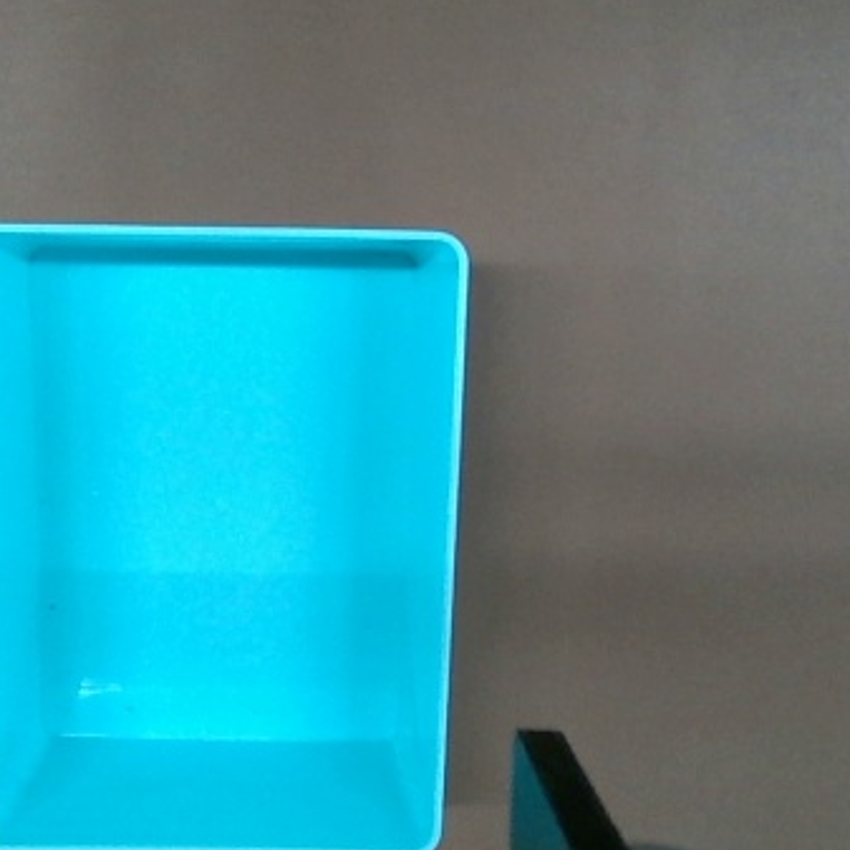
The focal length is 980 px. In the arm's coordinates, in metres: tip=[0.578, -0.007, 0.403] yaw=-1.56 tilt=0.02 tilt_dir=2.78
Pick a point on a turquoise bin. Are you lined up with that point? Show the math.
Turquoise bin: pixel (210, 414)
Spot straight below the gripper: (278, 403)
Gap right in the picture ≈ -0.039 m
Gap up in the picture ≈ -0.006 m
Picture right, in the arm's axes = (cos(yaw), sin(yaw)) = (cos(-1.56), sin(-1.56)) = (0.011, -1.000)
Picture up, in the arm's axes = (-sin(yaw), cos(yaw)) = (1.000, 0.011)
Move = gap right × picture right + gap up × picture up = -0.039 × (0.011, -1.000) + (-0.006) × (1.000, 0.011) = (-0.006, 0.039) m
New position = tip + move = (0.578, -0.007) + (-0.006, 0.039) = (0.572, 0.032) m
Length of the move = √((-0.006)² + 0.039²) = 0.039 m
Lined up (within 0.02 m)? 0.039 ≥ 0.02, so no
